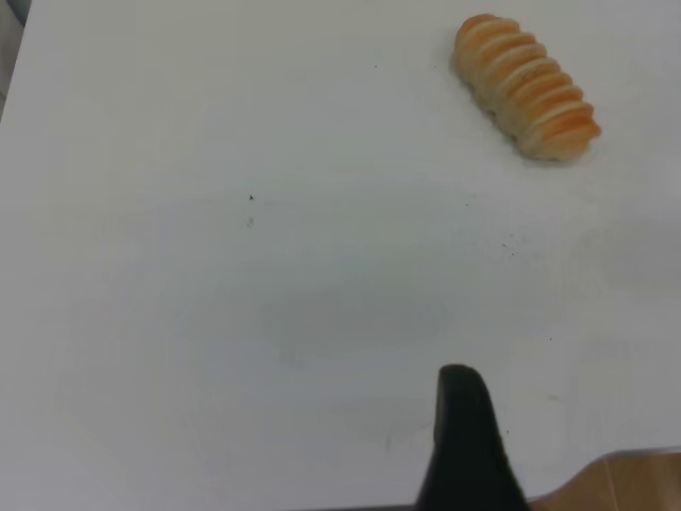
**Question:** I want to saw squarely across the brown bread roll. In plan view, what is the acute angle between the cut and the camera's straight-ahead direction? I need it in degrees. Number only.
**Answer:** 63

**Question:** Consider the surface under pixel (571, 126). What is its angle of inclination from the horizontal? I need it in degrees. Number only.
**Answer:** 16

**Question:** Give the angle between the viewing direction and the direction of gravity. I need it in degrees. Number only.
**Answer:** 27

